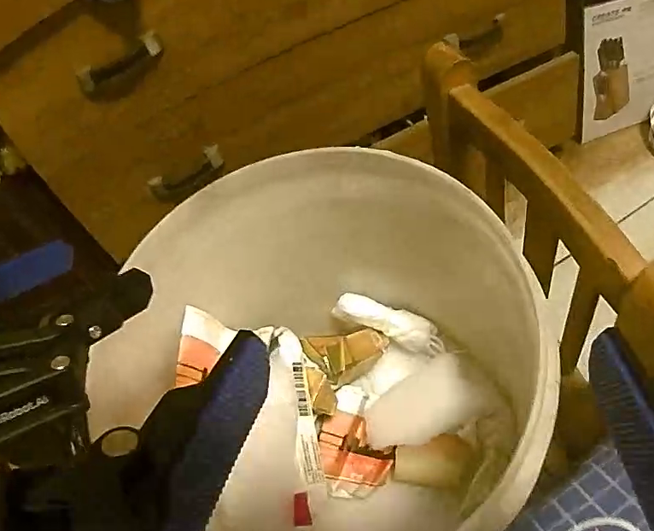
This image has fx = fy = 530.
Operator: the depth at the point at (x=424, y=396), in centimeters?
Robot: The camera is 34.7 cm from the point at (x=424, y=396).
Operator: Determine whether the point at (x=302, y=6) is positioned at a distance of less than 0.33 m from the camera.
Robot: No
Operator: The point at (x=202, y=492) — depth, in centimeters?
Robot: About 9.0 cm.
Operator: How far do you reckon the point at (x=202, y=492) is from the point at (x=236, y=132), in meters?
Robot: Roughly 0.591 m.
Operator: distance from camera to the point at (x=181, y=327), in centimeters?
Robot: The depth is 33.3 cm.
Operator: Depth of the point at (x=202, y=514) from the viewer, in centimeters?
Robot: It's about 8.9 cm away.
